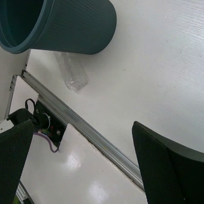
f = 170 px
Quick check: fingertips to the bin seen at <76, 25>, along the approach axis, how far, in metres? 0.256 m
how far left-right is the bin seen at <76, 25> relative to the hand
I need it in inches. left 0.8 in
